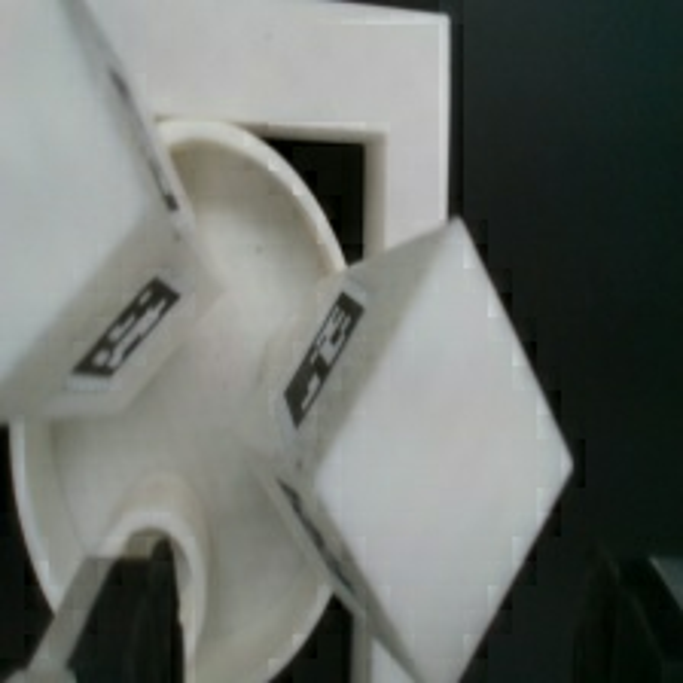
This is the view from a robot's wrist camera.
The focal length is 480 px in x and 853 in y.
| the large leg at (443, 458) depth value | 8.4 centimeters |
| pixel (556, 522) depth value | 20.2 centimeters |
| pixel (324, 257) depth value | 15.5 centimeters |
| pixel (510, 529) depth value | 8.8 centimeters |
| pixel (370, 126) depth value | 14.5 centimeters |
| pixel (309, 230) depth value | 16.1 centimeters |
